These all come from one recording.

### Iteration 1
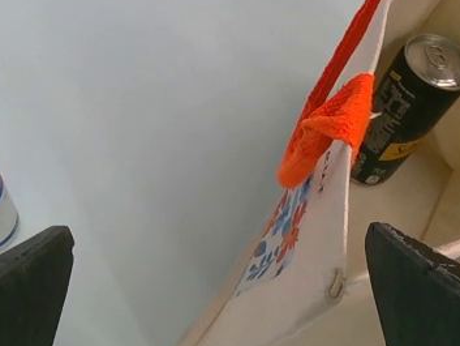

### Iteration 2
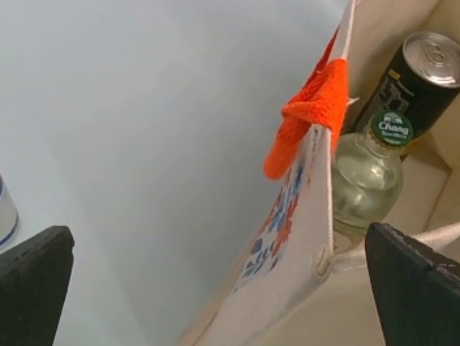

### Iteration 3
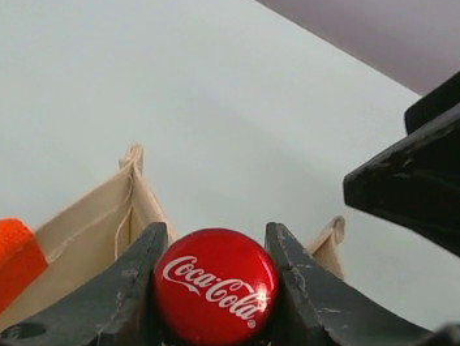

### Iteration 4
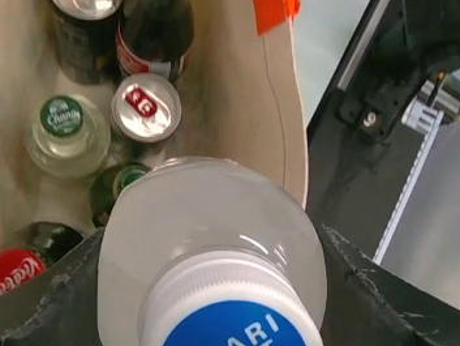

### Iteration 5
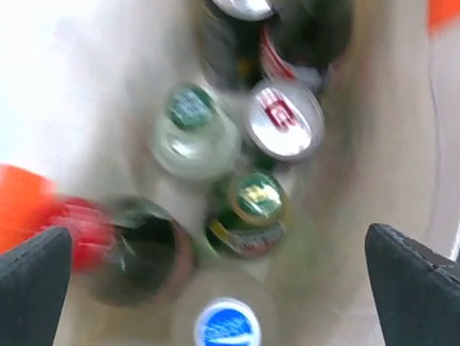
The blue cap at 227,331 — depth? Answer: 239 mm
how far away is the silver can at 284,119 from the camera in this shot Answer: 336 mm
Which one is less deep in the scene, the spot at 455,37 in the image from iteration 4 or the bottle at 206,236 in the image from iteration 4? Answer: the bottle at 206,236 in the image from iteration 4
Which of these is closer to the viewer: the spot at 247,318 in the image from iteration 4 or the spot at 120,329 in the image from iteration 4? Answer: the spot at 247,318 in the image from iteration 4
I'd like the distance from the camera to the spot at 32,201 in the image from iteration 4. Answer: 455 mm
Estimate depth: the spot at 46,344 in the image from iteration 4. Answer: 82 mm
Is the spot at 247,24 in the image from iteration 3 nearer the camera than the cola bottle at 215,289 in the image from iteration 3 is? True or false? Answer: false
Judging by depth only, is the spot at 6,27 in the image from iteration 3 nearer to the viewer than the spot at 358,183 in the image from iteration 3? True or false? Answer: false
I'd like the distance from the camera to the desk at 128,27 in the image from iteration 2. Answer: 555 mm
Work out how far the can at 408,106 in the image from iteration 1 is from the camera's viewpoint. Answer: 394 mm
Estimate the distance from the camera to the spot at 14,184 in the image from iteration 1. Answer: 437 mm
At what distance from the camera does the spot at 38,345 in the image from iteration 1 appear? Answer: 122 mm
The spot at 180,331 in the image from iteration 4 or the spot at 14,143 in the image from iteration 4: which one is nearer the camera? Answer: the spot at 180,331 in the image from iteration 4
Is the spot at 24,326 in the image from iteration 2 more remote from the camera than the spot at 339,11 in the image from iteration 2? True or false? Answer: false
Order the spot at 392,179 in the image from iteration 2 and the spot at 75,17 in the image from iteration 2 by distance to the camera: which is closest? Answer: the spot at 392,179 in the image from iteration 2
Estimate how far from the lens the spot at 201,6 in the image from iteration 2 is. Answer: 587 mm
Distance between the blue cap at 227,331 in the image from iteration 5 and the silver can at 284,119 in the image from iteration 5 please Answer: 151 mm
